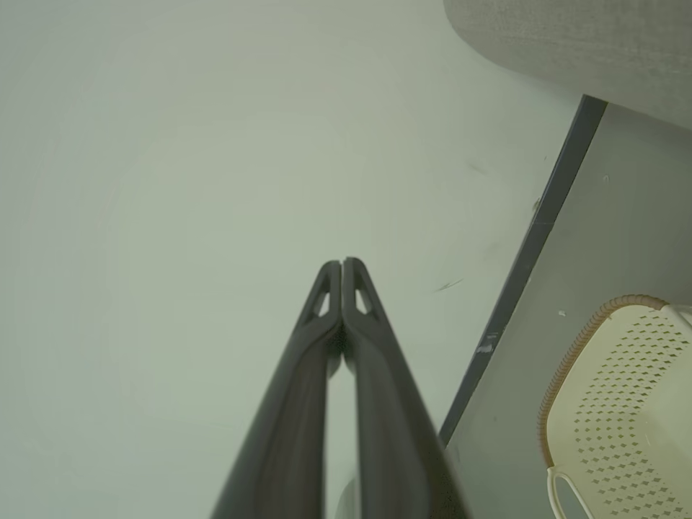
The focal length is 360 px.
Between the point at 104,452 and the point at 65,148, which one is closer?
the point at 65,148

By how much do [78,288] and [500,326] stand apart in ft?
2.710

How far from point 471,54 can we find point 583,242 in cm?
34.5

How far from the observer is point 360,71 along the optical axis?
0.451m

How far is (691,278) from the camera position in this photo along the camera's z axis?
433 millimetres

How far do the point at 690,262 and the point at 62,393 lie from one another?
42.06 inches

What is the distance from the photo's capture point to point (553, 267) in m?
0.659

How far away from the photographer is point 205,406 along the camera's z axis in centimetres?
83.1

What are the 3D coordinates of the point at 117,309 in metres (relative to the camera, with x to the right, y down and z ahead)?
(-0.407, 0.089, 0.619)

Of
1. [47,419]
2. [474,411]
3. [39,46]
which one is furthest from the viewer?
[474,411]

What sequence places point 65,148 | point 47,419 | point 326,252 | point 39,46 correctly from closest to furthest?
point 39,46, point 65,148, point 326,252, point 47,419

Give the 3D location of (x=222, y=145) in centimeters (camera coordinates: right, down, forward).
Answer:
(-16.8, -15.6, 48.2)

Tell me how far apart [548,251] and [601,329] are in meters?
0.294

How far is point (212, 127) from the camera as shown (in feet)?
1.522

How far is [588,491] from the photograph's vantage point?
443 mm

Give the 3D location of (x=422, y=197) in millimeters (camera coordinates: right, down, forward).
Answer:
(122, -100, 586)

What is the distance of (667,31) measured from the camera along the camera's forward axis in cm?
13.1

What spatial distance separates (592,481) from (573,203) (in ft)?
1.323

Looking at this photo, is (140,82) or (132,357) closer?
(140,82)

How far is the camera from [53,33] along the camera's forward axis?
1.201 ft

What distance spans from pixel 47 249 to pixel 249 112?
380mm

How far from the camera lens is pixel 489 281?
0.732 meters

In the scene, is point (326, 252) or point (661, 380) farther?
point (326, 252)
